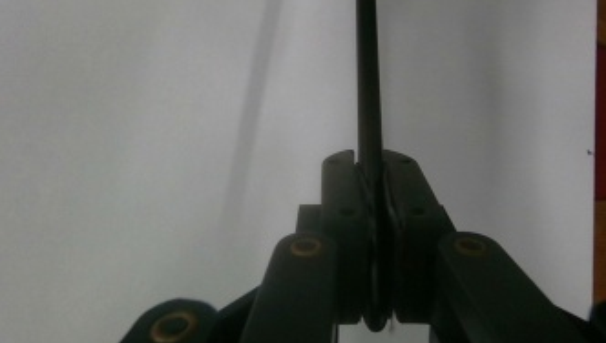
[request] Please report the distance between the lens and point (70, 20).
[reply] 168 mm
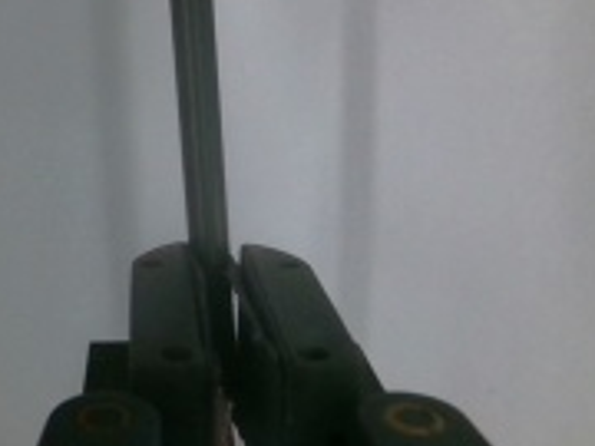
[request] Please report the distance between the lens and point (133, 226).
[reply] 154 mm
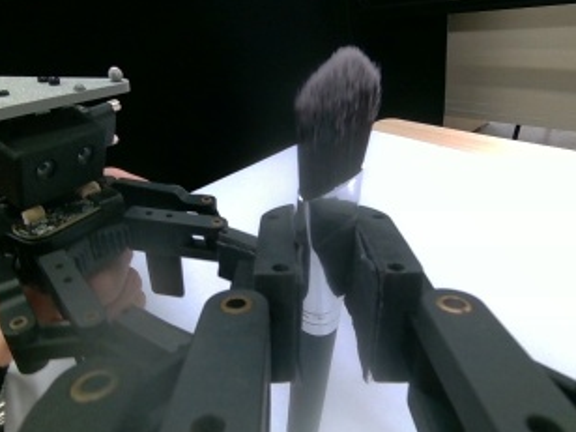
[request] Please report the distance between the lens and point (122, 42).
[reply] 863 mm
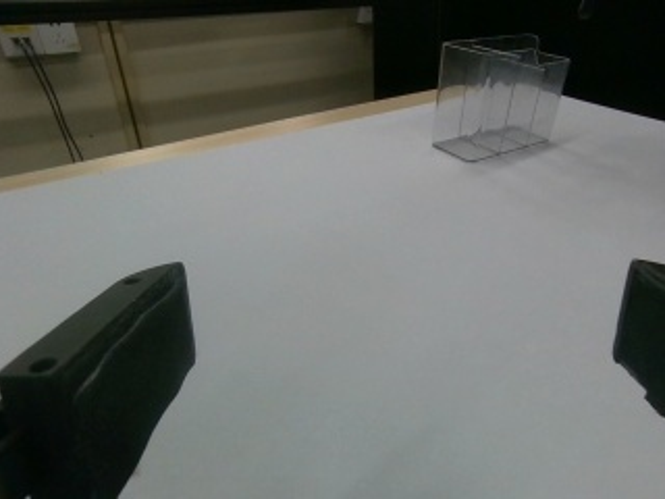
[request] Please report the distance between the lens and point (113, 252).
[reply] 304 mm
